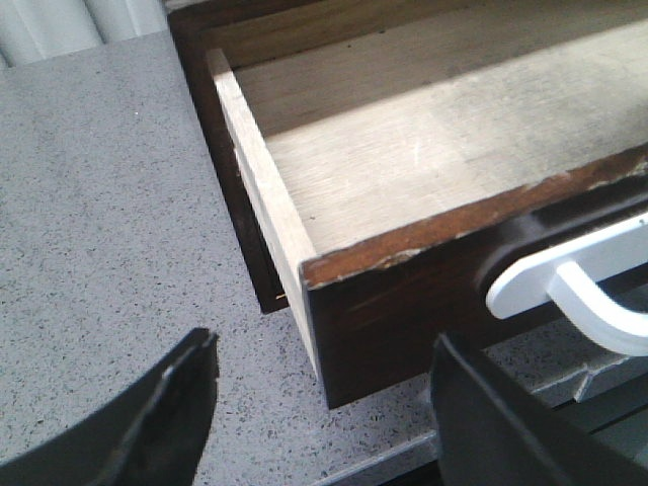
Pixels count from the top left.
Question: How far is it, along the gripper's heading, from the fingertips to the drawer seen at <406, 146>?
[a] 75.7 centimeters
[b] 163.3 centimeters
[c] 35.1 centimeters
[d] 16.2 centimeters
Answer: d

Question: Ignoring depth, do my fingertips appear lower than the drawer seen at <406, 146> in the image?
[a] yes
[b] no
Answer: a

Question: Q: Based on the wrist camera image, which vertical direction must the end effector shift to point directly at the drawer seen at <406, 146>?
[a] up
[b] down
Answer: a

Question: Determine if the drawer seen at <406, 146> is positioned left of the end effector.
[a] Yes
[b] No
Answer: b

